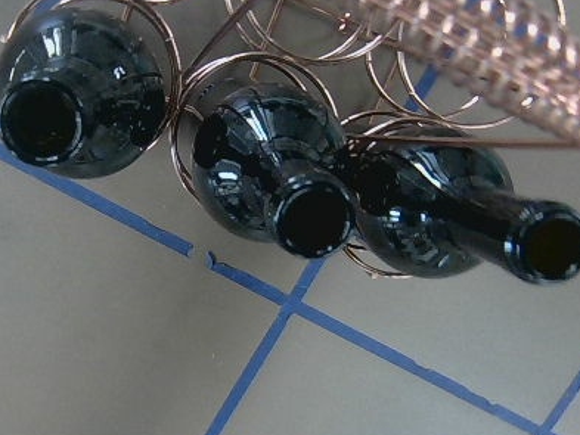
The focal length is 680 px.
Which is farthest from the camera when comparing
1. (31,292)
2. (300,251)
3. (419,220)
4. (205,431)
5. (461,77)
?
(205,431)

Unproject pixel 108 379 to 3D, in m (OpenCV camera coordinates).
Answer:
(-0.138, 0.123, 0.504)

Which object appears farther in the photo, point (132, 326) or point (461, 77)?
point (132, 326)

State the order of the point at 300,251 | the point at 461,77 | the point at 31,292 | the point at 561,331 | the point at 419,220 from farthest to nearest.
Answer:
the point at 561,331, the point at 31,292, the point at 419,220, the point at 300,251, the point at 461,77

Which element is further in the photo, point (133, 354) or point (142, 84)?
point (133, 354)

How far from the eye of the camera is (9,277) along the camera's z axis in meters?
0.482

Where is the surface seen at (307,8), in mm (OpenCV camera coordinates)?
(12, -148, 497)

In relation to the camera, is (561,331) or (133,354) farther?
(561,331)

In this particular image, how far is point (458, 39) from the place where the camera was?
0.620 feet

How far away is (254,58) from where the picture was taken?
49.3 cm

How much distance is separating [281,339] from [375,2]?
0.376 m

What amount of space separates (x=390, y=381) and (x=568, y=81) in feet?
1.241

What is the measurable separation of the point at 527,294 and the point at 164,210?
11.60 inches

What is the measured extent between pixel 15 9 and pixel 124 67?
19.7 centimetres

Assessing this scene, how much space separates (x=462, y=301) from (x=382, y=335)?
0.069 metres

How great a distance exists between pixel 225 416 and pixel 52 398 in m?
0.133

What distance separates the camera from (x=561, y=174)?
0.551 meters

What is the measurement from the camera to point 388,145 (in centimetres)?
34.6

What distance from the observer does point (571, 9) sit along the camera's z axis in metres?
0.536

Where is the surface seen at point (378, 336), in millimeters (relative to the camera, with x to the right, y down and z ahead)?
(69, 94, 539)

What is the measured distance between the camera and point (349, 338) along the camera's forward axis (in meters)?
0.534

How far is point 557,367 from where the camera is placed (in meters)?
0.570

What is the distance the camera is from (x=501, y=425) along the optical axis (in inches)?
22.32
